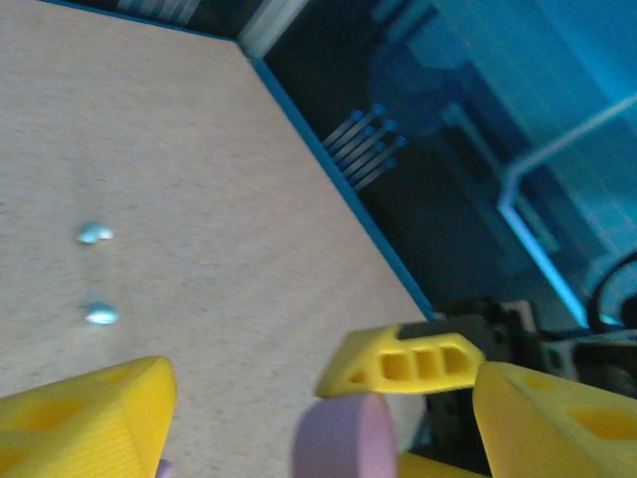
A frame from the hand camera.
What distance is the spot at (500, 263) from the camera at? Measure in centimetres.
67.8

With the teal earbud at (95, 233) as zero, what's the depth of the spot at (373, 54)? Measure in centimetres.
34.6

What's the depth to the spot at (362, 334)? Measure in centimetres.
16.4

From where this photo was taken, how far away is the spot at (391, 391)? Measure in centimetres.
14.5

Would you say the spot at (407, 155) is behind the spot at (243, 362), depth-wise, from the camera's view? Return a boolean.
true

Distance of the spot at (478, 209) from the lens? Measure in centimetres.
67.2

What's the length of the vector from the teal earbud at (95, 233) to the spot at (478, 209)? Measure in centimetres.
58.2

